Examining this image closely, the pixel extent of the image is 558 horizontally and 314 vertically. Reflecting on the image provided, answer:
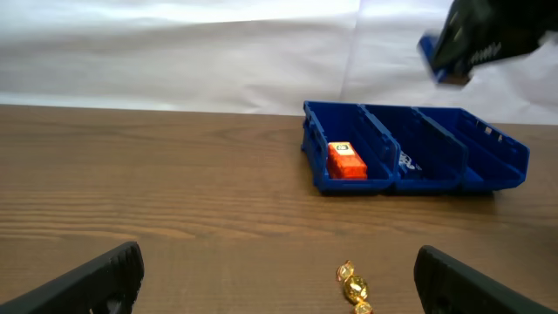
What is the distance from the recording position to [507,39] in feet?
0.885

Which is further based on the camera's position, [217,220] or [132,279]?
[217,220]

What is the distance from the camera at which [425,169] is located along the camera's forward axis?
450mm

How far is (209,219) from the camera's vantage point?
343 millimetres

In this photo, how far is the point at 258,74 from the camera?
57.5 cm

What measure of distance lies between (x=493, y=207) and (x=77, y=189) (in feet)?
1.899

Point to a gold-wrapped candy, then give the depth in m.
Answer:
(354,286), 0.265 m

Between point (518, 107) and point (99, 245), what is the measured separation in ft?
2.873

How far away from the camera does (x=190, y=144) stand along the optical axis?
49.4 cm

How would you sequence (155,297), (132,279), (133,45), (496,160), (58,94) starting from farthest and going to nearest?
(58,94)
(133,45)
(496,160)
(155,297)
(132,279)

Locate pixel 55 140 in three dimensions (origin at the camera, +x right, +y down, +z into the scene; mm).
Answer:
(-364, -28, 468)

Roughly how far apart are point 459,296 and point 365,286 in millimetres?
224

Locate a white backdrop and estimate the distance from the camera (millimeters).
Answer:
(174,52), 546 millimeters

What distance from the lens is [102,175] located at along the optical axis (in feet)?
1.312

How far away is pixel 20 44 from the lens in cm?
52.1

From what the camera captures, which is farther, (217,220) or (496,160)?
(496,160)

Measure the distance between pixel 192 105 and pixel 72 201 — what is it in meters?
0.312

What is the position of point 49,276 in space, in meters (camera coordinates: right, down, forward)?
(-0.211, 0.112, 0.264)

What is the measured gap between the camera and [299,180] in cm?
42.6
